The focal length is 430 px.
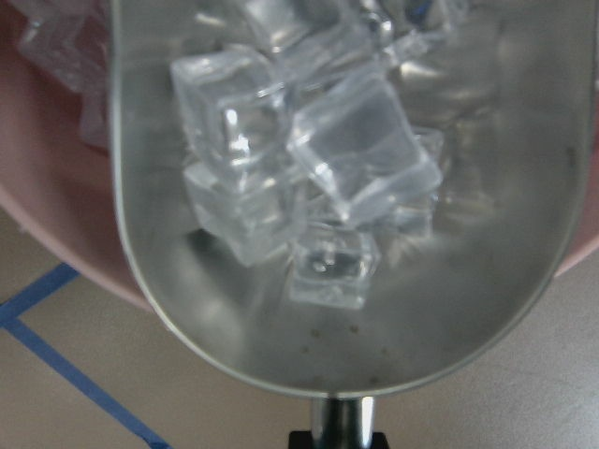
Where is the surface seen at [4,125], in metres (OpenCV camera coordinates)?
(-0.081, -0.027, 0.118)

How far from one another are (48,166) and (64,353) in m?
0.150

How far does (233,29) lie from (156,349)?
0.614 feet

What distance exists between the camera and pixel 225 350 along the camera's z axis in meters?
0.123

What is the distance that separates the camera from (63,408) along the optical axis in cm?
24.9

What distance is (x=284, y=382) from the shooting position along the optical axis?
0.121 metres

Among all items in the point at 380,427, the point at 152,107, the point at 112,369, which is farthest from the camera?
the point at 380,427

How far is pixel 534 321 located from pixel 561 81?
0.607ft

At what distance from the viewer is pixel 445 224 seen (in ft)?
0.391

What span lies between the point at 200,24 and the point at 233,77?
0.015m

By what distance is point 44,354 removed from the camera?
23.4cm

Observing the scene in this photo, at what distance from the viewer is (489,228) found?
12.0 cm

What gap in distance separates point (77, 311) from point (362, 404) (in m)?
0.175

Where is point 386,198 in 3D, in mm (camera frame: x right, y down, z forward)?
(22, -6, 110)

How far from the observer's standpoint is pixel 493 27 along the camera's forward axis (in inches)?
4.48

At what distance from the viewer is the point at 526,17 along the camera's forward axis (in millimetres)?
115

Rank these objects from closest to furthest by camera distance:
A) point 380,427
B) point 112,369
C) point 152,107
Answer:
point 152,107, point 112,369, point 380,427

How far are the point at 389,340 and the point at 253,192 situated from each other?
5.7cm

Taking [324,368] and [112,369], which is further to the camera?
[112,369]

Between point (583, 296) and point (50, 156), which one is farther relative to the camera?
point (583, 296)

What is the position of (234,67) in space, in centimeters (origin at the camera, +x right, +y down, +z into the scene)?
(-1.7, -4.0, 11.0)

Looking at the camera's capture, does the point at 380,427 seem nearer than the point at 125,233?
No

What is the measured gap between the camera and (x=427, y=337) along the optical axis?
0.124 metres
